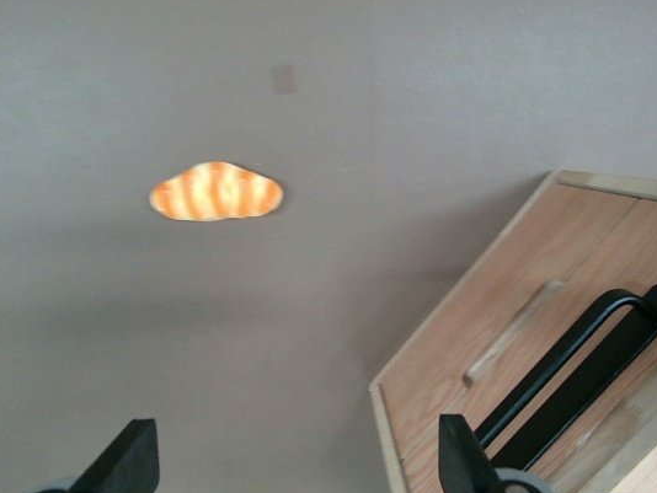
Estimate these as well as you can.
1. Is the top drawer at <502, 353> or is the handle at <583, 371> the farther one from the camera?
The top drawer, by depth.
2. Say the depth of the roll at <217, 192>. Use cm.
The depth is 52.7 cm.
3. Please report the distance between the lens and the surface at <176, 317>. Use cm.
Looks like 56.9 cm.
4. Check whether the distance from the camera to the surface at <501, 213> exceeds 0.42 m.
Yes
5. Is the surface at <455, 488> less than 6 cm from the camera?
No
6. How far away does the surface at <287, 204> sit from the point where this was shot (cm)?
Close to 53.9 cm.
